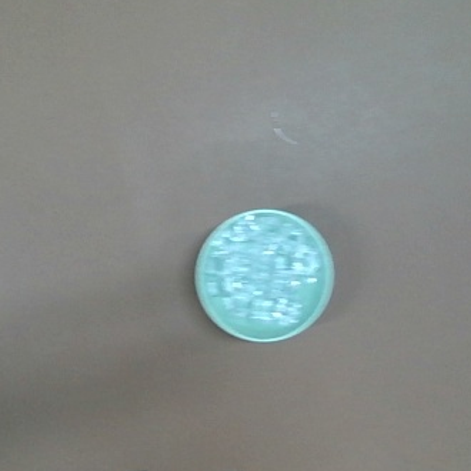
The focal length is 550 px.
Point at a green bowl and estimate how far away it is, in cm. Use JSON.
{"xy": [266, 267], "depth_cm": 57.0}
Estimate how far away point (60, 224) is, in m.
0.60
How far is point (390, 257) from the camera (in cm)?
60.1
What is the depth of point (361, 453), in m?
0.64
